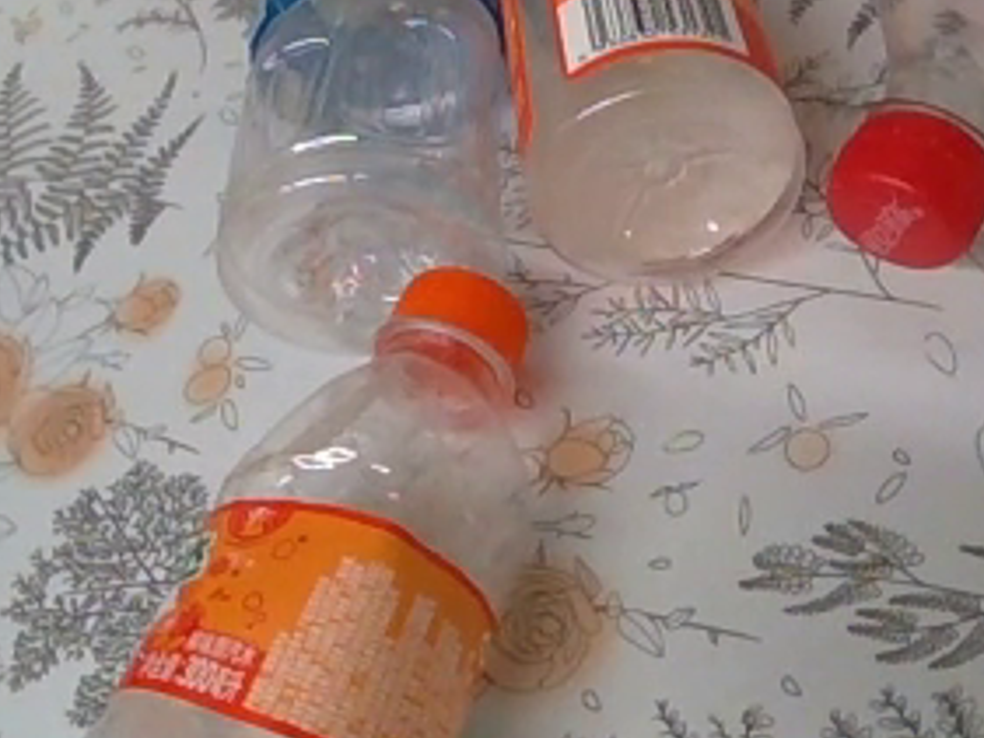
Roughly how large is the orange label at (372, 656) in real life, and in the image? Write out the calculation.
Actual size ~ 5.3 cm
Edges: (197, 577), (472, 701)
Size in the image = sqrt((472 - 197)**2 + (701 - 577)**2) = 302 px
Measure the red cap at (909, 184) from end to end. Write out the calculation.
Actual size ~ 2.9 cm
Edges: (842, 151), (983, 222)
Size in the image = sqrt((983 - 842)**2 + (222 - 151)**2) = 158 px
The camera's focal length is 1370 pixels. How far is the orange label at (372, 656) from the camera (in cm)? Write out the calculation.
Distance from the camera = focal length * actual size / size in the image = 1370 * 5.3 / 302 = 24.0 cm
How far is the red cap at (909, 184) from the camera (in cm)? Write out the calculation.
Distance from the camera = focal length * actual size / size in the image = 1370 * 2.9 / 158 = 25.1 cm
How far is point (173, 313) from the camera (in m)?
0.364
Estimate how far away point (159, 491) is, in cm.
32.7
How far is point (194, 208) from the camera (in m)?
0.388
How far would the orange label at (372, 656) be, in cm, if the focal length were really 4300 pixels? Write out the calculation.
Distance from the camera = focal length * actual size / size in the image = 4300 * 5.3 / 302 = 75.5 cm
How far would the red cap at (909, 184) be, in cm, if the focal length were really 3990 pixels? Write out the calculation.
Distance from the camera = focal length * actual size / size in the image = 3990 * 2.9 / 158 = 73.2 cm
